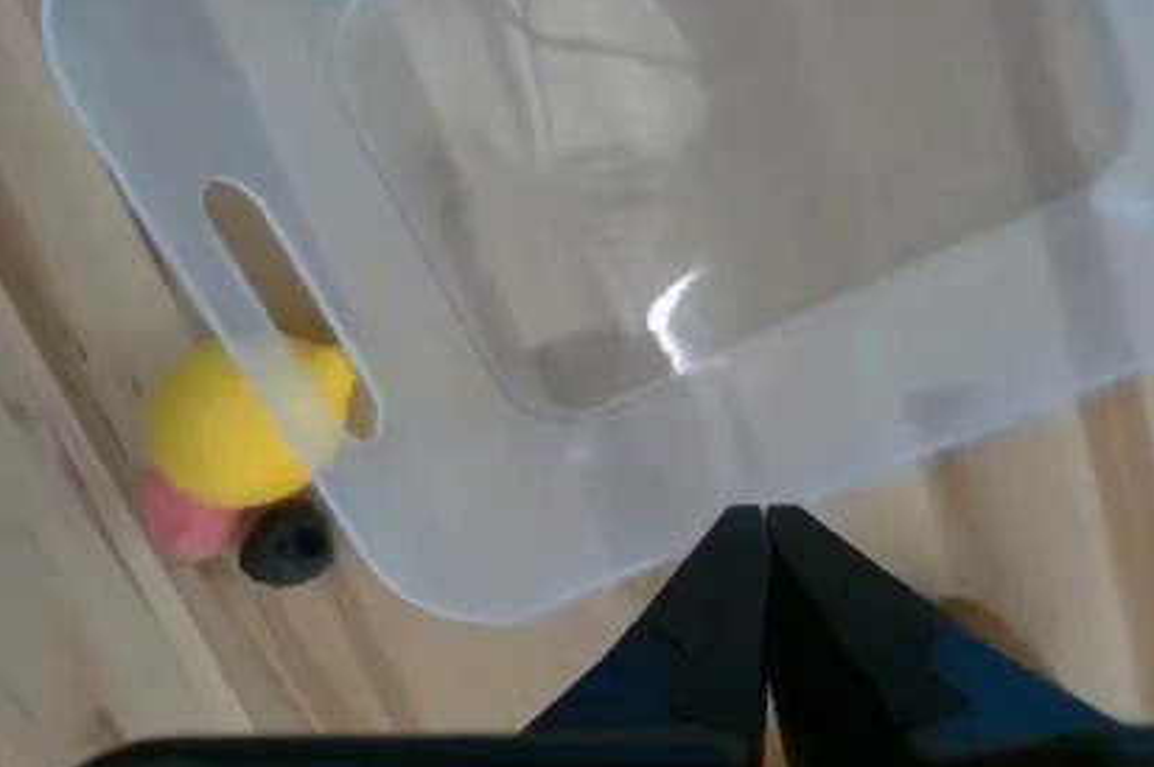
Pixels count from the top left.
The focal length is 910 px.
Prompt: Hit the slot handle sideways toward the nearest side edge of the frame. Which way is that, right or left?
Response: Left.

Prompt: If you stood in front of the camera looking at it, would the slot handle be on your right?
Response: Yes.

